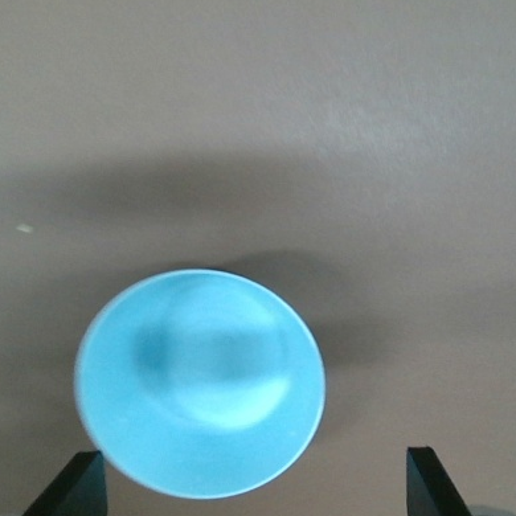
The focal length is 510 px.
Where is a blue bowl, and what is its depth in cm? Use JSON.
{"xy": [200, 376], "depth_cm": 30.0}
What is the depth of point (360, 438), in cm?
31.1
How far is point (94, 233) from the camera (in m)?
0.283
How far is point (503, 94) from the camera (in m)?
0.271
